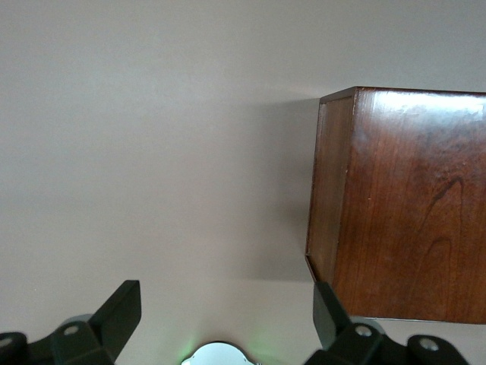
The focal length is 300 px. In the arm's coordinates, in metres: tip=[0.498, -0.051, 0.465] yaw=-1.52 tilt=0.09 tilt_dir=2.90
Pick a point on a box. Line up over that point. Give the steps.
Box: pixel (402, 204)
Going straight down, the gripper lands at: (246, 176)
Gap right in the picture ≈ 0.227 m
Gap up in the picture ≈ -0.014 m
Picture right, in the arm's axes = (cos(yaw), sin(yaw)) = (cos(-1.52), sin(-1.52)) = (0.051, -0.999)
Picture up, in the arm's axes = (-sin(yaw), cos(yaw)) = (0.999, 0.051)
Move = gap right × picture right + gap up × picture up = 0.227 × (0.051, -0.999) + (-0.014) × (0.999, 0.051) = (-0.002, -0.227) m
Goal = tip + move = (0.498, -0.051) + (-0.002, -0.227) = (0.496, -0.278) m
Distance to move = √((-0.002)² + (-0.227)²) = 0.227 m
Lined up before the move (within 0.02 m)? 0.227 ≥ 0.02, so no
